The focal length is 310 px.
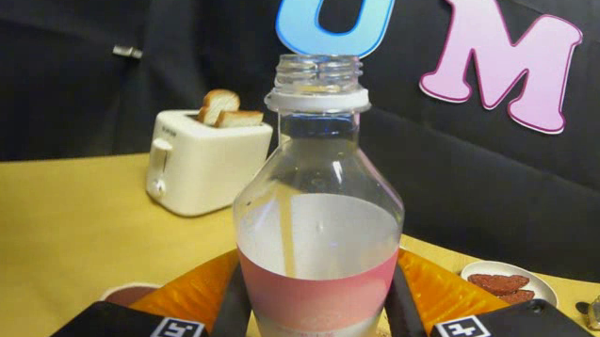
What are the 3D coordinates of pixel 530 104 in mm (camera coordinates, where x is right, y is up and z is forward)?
(488, 139, 508)

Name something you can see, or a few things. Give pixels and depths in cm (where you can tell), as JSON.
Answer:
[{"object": "yellow worktop", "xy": [23, 226]}, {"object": "bottle", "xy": [316, 226], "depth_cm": 9.2}, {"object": "white toaster", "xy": [201, 166], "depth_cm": 46.7}, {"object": "white plate", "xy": [535, 282], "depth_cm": 41.3}]

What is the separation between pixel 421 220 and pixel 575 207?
38.0 centimetres

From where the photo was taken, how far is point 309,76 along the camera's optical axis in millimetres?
86

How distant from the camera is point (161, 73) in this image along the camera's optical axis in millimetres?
920

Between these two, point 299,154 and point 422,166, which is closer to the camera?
point 299,154

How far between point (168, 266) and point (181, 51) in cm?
82.7

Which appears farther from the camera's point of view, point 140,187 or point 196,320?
point 140,187

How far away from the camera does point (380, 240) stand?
0.10 m

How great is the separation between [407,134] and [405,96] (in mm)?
95

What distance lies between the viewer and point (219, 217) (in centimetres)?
51.6

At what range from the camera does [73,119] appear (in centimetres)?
85.6

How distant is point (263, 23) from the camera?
755 millimetres

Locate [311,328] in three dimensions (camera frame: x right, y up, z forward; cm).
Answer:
(0.3, -7.1, 10.4)

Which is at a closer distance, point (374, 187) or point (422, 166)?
point (374, 187)

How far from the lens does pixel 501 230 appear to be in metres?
0.57

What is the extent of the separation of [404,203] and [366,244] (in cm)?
61.0

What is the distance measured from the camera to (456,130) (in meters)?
0.59
